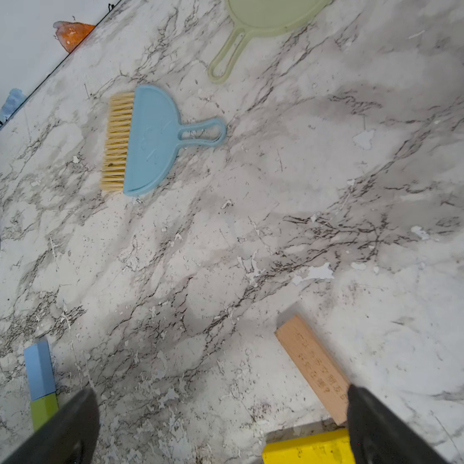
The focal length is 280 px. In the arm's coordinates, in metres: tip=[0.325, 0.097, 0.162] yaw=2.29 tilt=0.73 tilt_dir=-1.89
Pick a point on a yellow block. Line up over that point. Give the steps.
Yellow block: at (311, 463)
Spot straight below the gripper: (290, 341)
Gap right in the image ≈ 0.013 m
Gap up in the image ≈ -0.083 m
Image right, in the arm's axes = (cos(yaw), sin(yaw)) = (cos(2.29), sin(2.29)) = (-0.659, 0.752)
Image up, in the arm's axes = (-sin(yaw), cos(yaw)) = (-0.752, -0.659)
Move = gap right × image right + gap up × image up = 0.013 × (-0.659, 0.752) + (-0.083) × (-0.752, -0.659) = (0.054, 0.064) m
Goal = tip + move = (0.325, 0.097) + (0.054, 0.064) = (0.379, 0.161) m
Distance to move = √(0.054² + 0.064²) = 0.084 m
Already lined up (within 0.02 m)? 0.084 ≥ 0.02, so no
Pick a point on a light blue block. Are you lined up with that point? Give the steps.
Light blue block: at (36, 354)
Spot straight below the gripper: (290, 341)
Gap right in the image ≈ -0.309 m
Gap up in the image ≈ -0.037 m
Image right, in the arm's axes = (cos(yaw), sin(yaw)) = (cos(2.29), sin(2.29)) = (-0.659, 0.752)
Image up, in the arm's axes = (-sin(yaw), cos(yaw)) = (-0.752, -0.659)
Move = gap right × image right + gap up × image up = -0.309 × (-0.659, 0.752) + (-0.037) × (-0.752, -0.659) = (0.231, -0.208) m
Goal = tip + move = (0.325, 0.097) + (0.231, -0.208) = (0.556, -0.111) m
Distance to move = √(0.231² + (-0.208)²) = 0.311 m
Lined up (within 0.02 m)? 0.311 ≥ 0.02, so no
